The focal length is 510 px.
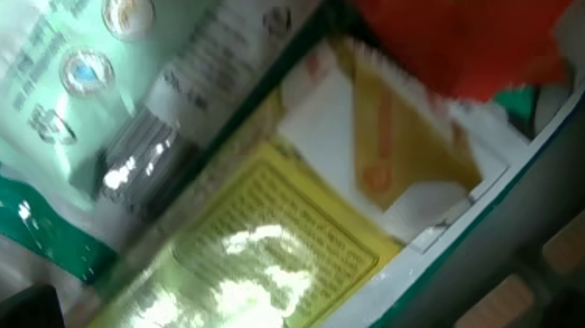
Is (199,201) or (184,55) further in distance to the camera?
(184,55)

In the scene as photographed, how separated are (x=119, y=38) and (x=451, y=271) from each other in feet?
0.407

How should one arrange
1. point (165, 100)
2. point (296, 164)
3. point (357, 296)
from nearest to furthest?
point (296, 164)
point (165, 100)
point (357, 296)

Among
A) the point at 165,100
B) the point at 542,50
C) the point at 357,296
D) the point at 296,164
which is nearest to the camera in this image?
the point at 296,164

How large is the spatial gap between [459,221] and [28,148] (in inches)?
5.07

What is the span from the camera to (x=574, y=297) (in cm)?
8.8

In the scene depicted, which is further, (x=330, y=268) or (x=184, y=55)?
(x=184, y=55)

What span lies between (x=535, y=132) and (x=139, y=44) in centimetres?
11.7

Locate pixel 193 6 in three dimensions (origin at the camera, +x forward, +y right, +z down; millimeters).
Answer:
(131, -26, -41)

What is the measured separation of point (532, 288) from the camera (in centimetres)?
14.8

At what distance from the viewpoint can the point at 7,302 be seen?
8.4 centimetres

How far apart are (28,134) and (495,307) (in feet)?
0.473

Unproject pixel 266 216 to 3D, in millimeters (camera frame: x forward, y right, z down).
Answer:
(102, -5, 10)

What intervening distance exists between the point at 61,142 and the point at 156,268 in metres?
0.054

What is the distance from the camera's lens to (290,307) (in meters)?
0.108

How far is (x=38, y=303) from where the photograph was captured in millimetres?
91

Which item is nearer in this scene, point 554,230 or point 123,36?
point 123,36

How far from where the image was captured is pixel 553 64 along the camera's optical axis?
129mm

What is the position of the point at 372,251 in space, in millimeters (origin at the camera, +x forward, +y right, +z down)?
(103, 16, 17)

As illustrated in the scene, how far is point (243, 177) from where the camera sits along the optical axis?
3.93 inches

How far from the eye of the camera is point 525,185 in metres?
0.158

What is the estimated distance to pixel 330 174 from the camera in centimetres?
9.8

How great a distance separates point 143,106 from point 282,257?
0.069 metres
